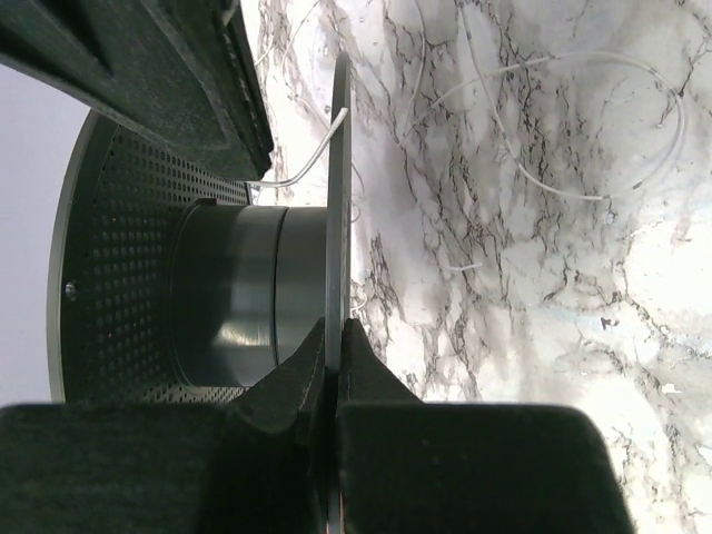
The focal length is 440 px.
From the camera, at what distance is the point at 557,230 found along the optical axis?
0.25m

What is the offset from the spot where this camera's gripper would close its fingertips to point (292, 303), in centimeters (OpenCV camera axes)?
(-1.7, -0.8, 0.5)

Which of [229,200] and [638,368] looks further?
[638,368]

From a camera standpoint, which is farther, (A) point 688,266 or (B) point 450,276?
(B) point 450,276

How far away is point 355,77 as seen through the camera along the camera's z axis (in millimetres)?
312

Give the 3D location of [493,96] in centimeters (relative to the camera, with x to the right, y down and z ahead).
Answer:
(7.7, -10.2, 25.1)

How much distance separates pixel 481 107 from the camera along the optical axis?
0.848 ft

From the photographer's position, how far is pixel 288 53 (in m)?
0.35

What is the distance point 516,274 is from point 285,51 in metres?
0.25

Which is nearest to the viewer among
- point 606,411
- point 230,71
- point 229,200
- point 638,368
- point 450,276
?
point 230,71

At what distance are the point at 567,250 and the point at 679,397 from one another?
9.9cm

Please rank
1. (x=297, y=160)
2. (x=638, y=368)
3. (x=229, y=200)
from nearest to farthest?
(x=229, y=200) → (x=638, y=368) → (x=297, y=160)

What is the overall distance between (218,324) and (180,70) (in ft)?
0.30

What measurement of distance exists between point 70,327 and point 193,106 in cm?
5.9

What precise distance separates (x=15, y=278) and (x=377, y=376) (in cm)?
54.5

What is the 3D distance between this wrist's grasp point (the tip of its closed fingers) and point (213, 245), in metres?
0.06

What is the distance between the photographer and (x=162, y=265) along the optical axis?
141mm

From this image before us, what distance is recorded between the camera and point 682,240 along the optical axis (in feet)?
0.70

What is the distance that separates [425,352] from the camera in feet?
1.16

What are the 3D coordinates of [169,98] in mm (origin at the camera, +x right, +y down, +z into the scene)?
(-39, -36, 89)

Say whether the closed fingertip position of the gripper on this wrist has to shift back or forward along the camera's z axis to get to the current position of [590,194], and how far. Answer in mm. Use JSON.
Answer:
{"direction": "forward", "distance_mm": 85}

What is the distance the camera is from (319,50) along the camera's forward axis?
32.5 cm

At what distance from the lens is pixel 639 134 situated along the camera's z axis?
0.691 feet

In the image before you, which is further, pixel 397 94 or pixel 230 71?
pixel 397 94

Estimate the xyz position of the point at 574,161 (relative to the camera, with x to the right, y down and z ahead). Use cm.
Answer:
(11.6, -6.0, 23.4)

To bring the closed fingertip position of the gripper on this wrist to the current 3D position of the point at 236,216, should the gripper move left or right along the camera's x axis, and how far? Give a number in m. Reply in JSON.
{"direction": "left", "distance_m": 0.041}

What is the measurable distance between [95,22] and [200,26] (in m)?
0.02
